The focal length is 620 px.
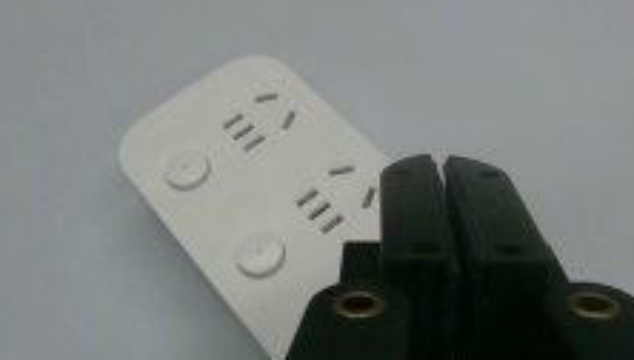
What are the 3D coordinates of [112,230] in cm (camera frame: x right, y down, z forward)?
(-7.5, 1.9, 24.1)

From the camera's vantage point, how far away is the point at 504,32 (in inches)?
10.38

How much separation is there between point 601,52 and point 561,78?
0.073 feet

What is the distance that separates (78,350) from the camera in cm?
21.6

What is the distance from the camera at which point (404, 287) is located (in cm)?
8.2

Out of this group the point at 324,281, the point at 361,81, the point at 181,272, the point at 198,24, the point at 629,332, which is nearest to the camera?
the point at 629,332

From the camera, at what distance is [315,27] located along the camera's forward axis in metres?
0.284

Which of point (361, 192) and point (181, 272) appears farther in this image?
point (181, 272)

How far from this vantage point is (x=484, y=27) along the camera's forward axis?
0.878 ft

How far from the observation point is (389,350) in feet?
0.219

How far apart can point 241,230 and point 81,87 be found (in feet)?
0.438

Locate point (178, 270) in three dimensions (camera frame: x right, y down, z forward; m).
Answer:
(-0.049, 0.033, 0.227)

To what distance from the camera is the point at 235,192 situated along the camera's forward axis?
0.659ft

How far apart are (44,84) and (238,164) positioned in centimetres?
13.1

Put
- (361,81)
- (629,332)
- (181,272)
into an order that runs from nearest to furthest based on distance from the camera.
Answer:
1. (629,332)
2. (181,272)
3. (361,81)

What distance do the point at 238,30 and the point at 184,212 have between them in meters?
0.119

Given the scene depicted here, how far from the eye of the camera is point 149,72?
11.21 inches

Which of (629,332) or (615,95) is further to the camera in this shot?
(615,95)

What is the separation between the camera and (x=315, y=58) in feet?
0.896

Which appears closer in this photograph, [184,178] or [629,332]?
[629,332]

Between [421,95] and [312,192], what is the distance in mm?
80

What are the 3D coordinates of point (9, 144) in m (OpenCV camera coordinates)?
(-0.125, -0.014, 0.275)
